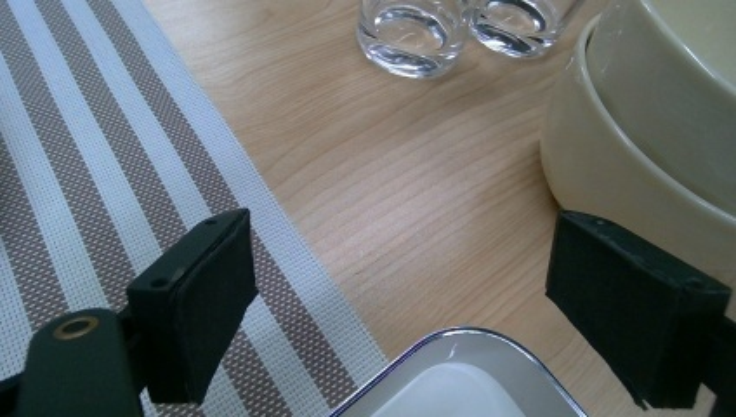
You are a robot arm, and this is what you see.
Comparing the spot at x=615, y=26 and the spot at x=648, y=386, the smaller distance from the camera belongs to the spot at x=648, y=386.
The spot at x=591, y=119 lies at roughly 13cm from the camera.
Weighing the spot at x=223, y=211 against the spot at x=433, y=374 for camera distance, the nearer is the spot at x=433, y=374.
The spot at x=124, y=301 sits 13cm from the camera.
